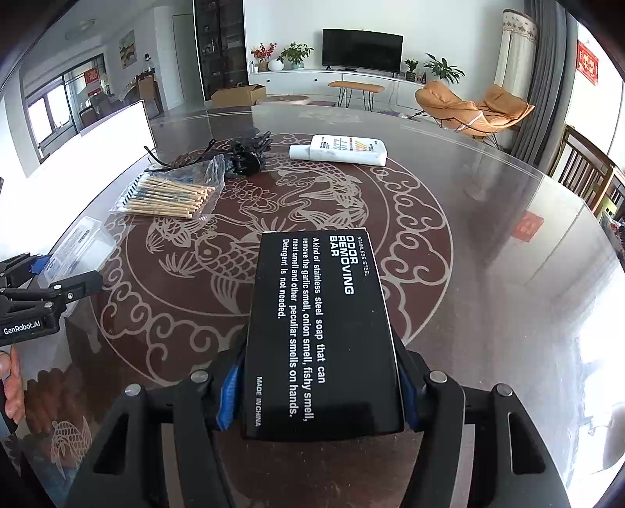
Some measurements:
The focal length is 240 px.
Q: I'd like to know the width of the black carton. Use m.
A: 0.061
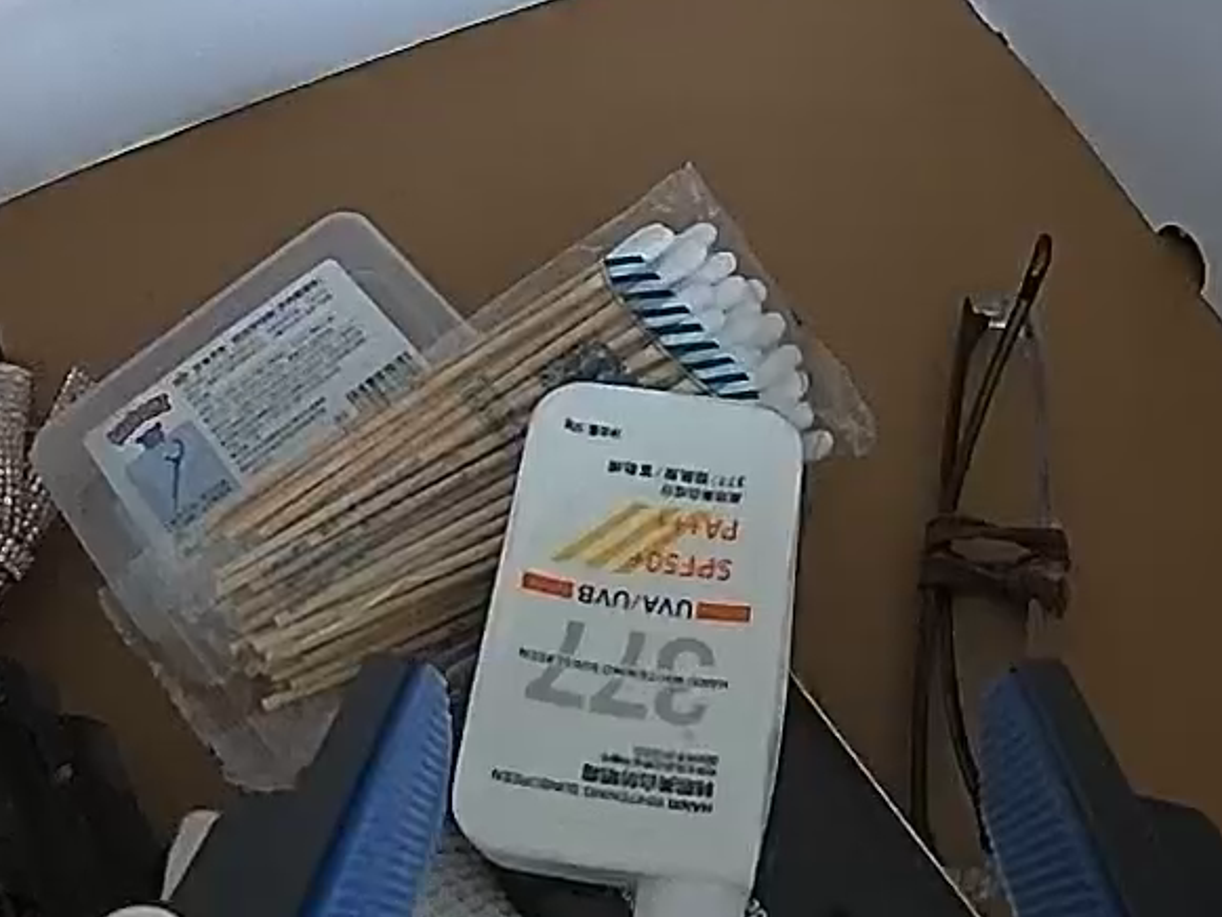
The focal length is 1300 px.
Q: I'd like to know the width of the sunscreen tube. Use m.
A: 0.048
